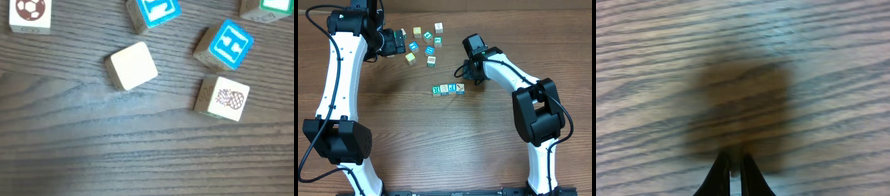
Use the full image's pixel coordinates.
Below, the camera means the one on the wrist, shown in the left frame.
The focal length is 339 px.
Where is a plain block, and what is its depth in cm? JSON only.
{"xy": [132, 65], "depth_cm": 26.4}
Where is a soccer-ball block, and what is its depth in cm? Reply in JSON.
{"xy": [30, 8], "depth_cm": 24.8}
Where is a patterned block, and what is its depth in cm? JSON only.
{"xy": [222, 96], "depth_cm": 27.9}
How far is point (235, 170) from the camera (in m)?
0.322
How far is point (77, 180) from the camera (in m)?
0.302
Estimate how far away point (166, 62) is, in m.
0.299
